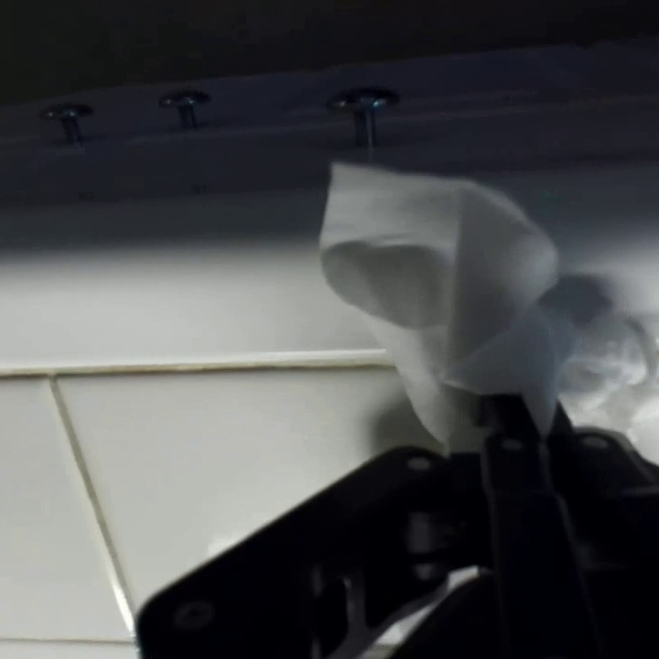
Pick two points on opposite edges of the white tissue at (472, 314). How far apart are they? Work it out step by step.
Physical size ≈ 4.6 cm
Endpoints: (404, 384), (549, 238)
Size in pixels = √((549 − 404)² + (384 − 238)²) = 206 px
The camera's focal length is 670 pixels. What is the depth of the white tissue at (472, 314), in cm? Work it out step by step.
Depth = focal length × physical size / size in pixels = 670 × 4.6 / 206 = 15.0 cm
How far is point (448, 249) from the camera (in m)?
0.147
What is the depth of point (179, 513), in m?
0.204
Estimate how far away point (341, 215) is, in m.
0.153
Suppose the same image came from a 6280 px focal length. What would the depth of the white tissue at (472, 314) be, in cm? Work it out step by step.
Depth = focal length × physical size / size in pixels = 6280 × 4.6 / 206 = 140.2 cm
